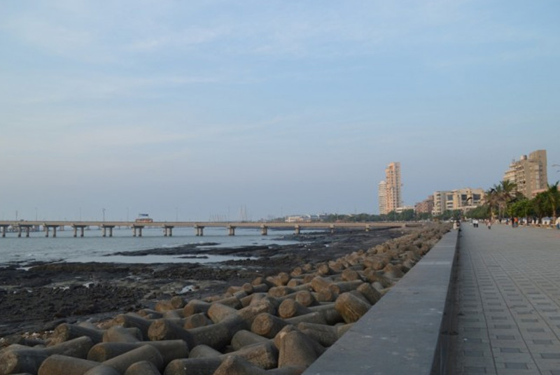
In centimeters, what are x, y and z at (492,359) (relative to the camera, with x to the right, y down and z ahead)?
(185, 151, 435)

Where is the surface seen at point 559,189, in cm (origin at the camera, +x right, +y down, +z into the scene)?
(4082, 36, 7281)

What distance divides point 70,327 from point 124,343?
125 cm

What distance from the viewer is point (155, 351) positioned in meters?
4.01

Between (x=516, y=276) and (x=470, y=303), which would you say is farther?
(x=516, y=276)

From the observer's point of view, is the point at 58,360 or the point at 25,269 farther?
the point at 25,269

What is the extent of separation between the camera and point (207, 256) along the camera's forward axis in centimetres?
4216

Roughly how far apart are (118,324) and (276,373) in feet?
9.65

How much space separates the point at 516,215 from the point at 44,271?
6595 centimetres

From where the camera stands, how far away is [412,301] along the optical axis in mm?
5133

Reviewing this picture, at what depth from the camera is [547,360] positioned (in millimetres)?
4309

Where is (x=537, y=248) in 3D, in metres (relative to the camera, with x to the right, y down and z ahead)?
(10.13, 2.41, 19.64)

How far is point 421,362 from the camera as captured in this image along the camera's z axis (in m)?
2.88

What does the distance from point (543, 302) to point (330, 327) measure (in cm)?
418

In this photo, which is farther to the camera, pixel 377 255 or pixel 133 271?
pixel 133 271

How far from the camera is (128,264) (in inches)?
1314

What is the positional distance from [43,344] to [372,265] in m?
7.30

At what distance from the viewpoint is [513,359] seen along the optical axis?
4.36m

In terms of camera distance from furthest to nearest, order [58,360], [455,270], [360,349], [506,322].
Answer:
1. [455,270]
2. [506,322]
3. [58,360]
4. [360,349]

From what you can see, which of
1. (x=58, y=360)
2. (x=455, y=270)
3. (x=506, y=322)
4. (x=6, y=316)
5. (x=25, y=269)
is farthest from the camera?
(x=25, y=269)

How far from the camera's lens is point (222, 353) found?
195 inches

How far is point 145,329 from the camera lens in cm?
562

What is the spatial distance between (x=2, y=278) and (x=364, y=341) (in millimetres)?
27418
